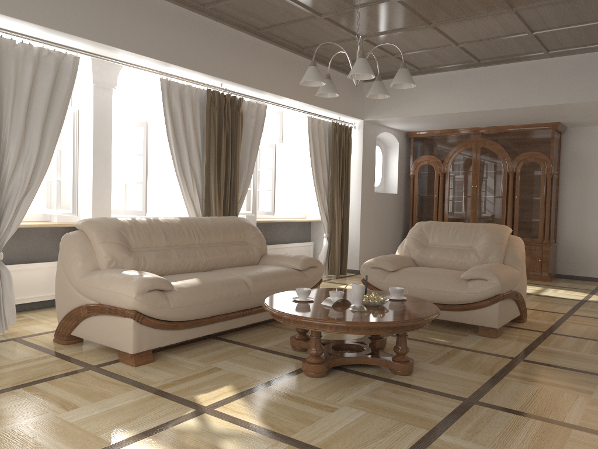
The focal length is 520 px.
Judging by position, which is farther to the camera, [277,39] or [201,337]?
[277,39]

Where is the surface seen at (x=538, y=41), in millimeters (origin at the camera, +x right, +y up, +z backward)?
(2622, 2001, -5678)

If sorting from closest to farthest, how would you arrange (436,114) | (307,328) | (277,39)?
(307,328)
(277,39)
(436,114)

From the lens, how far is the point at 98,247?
3656 mm

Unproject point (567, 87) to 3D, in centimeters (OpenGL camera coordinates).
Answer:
(316, 161, -608)

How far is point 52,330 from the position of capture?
4059 millimetres

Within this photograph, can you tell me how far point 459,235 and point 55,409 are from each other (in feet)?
12.2

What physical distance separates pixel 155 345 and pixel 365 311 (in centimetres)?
137

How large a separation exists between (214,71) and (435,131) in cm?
449

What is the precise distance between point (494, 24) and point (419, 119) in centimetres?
232

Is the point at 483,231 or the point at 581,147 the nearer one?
the point at 483,231

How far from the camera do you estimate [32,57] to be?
3.96m

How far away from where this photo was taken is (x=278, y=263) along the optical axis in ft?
15.6

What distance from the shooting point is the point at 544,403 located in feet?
9.17

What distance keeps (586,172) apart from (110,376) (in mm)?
7350

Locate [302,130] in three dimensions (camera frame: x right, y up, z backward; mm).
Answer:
(51, 1494, -8257)

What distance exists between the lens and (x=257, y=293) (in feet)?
13.3

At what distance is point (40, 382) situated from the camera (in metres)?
2.91

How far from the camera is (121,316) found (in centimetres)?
324

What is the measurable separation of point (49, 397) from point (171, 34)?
134 inches

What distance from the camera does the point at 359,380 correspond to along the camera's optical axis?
10.1ft

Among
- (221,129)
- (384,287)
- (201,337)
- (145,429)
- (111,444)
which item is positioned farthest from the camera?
(221,129)

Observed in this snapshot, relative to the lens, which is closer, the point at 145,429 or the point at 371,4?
the point at 145,429
